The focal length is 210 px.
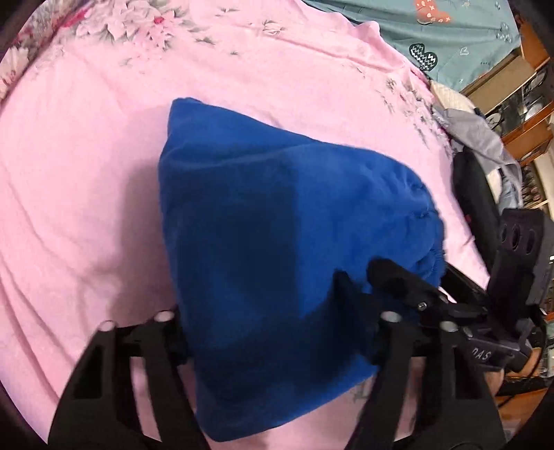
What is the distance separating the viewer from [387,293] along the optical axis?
4.31 inches

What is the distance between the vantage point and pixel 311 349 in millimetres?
85

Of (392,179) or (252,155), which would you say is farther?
(392,179)

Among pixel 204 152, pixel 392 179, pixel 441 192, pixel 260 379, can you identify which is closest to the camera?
pixel 260 379

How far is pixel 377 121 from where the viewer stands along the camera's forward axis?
250mm

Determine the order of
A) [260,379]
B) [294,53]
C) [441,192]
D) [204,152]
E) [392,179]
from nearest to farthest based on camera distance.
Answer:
[260,379]
[204,152]
[392,179]
[294,53]
[441,192]

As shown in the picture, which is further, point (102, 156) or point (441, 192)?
point (441, 192)

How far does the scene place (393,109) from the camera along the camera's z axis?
292 millimetres

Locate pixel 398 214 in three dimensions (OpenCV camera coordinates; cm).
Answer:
(8.5, -0.4, 13.2)

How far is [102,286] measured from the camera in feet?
0.296

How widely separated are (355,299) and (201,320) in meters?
0.065

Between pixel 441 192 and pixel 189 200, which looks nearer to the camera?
pixel 189 200

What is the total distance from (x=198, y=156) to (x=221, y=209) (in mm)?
31

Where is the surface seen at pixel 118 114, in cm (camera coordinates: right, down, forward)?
(-12.5, -8.5, 11.8)

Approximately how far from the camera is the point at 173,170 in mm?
89

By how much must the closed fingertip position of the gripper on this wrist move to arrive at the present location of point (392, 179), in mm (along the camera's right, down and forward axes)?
(85, -65, 7)

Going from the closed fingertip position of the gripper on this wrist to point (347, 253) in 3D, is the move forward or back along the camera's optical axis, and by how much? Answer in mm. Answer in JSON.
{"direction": "back", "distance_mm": 23}

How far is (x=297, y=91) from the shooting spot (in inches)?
7.76

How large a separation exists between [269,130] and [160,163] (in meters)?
0.064

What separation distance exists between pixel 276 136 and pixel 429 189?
0.287m

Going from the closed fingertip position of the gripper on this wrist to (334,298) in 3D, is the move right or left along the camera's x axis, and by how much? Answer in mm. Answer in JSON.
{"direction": "right", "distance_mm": 29}

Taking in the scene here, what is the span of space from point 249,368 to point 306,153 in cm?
10.8

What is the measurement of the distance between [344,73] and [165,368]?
362mm

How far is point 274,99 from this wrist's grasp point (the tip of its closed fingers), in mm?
159

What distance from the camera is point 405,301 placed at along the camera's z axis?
95mm

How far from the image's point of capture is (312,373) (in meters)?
0.082

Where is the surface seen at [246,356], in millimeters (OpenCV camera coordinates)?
(-12, 56, 76)
